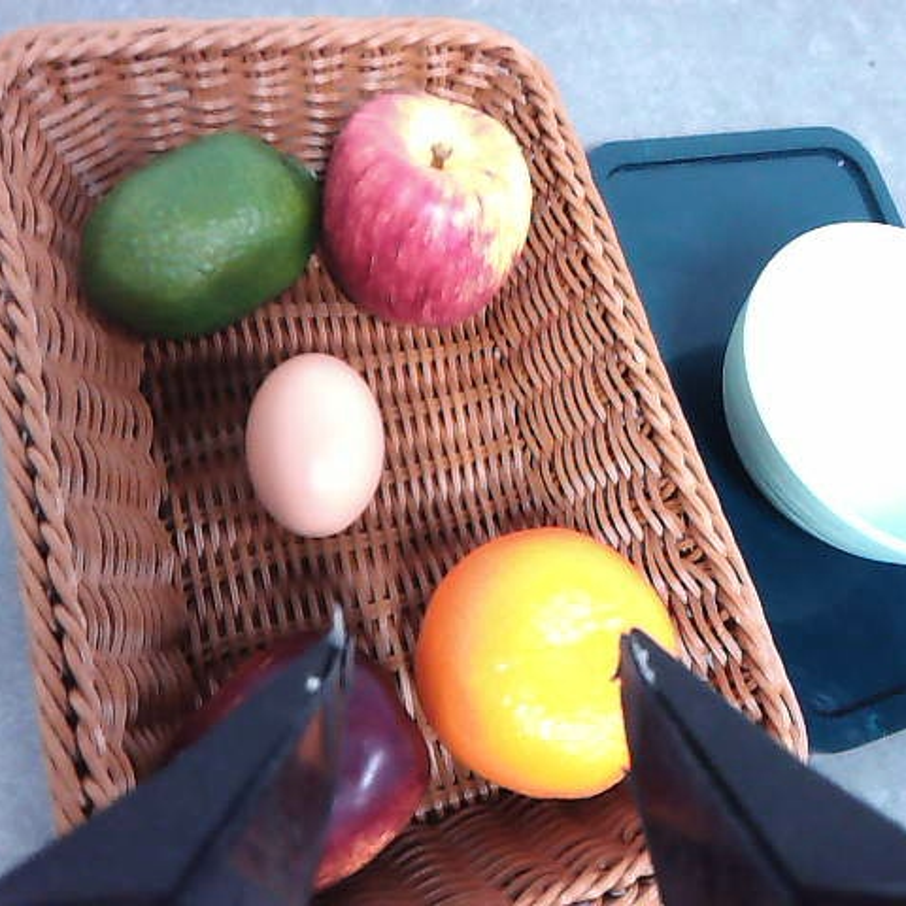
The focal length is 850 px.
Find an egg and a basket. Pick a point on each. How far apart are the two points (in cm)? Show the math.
Egg: at (312, 444), depth ≈ 25.9 cm
Basket: at (531, 414), depth ≈ 32.2 cm
Gap in the image plane ≈ 7.0 cm
Depth gap = 32.2 - 25.9 = 6.3 cm
Straight-line distance = sqrt(gap in the image plane^2 + depth gap^2) = sqrt(7.0^2 + 6.3^2) = 9.4 cm
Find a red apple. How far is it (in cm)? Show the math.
Position in the image: (425, 189)
Edges: (407, 320), (443, 101)
Size in pixels = sqrt((443 - 407)^2 + (320 - 101)^2) = 222 px
True size ≈ 7.4 cm
Distance from the camera = focal length * true size / size in pixels = 850 * 7.4 / 222 = 28.3 cm
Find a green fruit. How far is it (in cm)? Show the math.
Position in the image: (202, 234)
Edges: (95, 303), (305, 169)
Size in pixels = sqrt((305 - 95)^2 + (303 - 169)^2) = 249 px
True size ≈ 8.0 cm
Distance from the camera = focal length * true size / size in pixels = 850 * 8.0 / 249 = 27.3 cm
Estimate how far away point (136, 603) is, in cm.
24.3
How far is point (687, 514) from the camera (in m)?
0.28
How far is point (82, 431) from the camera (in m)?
0.25
